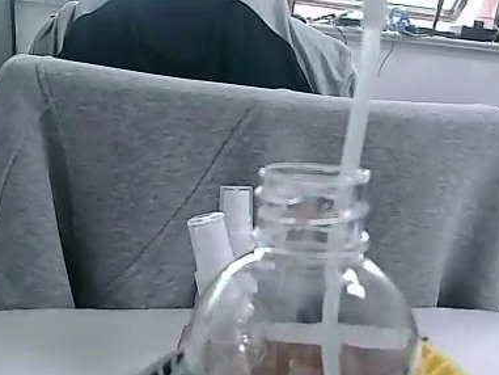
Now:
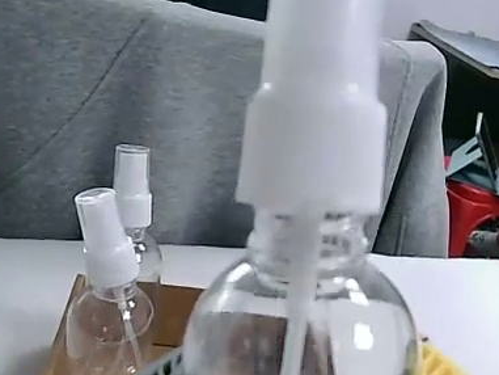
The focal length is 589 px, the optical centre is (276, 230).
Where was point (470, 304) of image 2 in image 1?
out of view
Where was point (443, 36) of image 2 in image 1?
out of view
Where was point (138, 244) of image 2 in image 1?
hidden
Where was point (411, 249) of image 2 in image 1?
out of view
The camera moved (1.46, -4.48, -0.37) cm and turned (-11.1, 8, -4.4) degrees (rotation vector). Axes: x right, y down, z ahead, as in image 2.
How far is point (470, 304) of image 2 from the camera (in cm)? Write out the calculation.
Same point in image 1: out of view, so can't triangulate
Depth by eye ~ 52.3 cm
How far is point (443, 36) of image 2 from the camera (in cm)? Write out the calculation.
Same point in image 1: out of view, so can't triangulate
Depth by eye ~ 200.0 cm
